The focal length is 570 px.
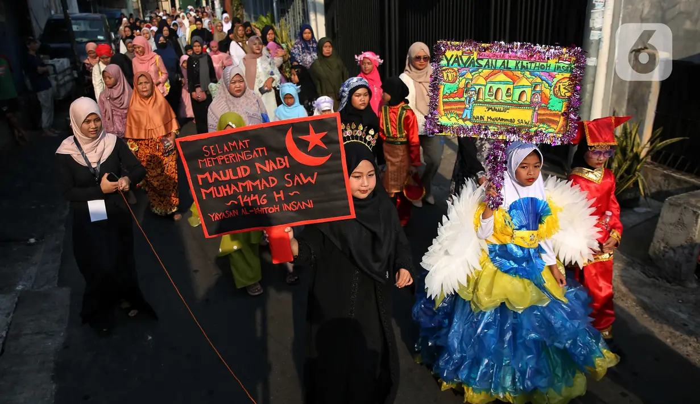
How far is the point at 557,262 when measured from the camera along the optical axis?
3730 millimetres

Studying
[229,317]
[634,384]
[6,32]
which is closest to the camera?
[634,384]

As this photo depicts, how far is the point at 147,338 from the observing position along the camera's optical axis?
4.84 m

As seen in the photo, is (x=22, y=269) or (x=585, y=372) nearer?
(x=585, y=372)

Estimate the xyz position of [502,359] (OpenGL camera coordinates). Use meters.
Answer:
(0.94, -0.97, -3.50)

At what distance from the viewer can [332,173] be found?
10.3 feet

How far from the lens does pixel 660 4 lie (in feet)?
20.7

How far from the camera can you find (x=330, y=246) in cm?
332

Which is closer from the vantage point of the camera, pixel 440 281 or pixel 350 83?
pixel 440 281

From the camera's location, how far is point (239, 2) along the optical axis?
33750 mm

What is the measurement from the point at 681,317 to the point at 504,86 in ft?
8.16

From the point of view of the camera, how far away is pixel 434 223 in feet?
23.0

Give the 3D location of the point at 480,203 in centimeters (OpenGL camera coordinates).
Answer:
(85, -1, -369)

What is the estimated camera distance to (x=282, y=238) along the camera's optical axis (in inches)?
126

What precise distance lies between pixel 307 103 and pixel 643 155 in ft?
17.5

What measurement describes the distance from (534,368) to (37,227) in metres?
6.64

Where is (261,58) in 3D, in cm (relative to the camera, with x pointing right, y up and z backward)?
(-151, 244, -968)

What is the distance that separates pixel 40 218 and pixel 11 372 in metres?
3.84

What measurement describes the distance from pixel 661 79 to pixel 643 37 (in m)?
0.53

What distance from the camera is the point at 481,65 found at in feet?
14.0

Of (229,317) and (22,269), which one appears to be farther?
(22,269)

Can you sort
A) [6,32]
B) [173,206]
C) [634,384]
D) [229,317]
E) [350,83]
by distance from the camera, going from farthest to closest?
[6,32], [173,206], [350,83], [229,317], [634,384]

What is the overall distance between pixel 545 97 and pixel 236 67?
13.0ft
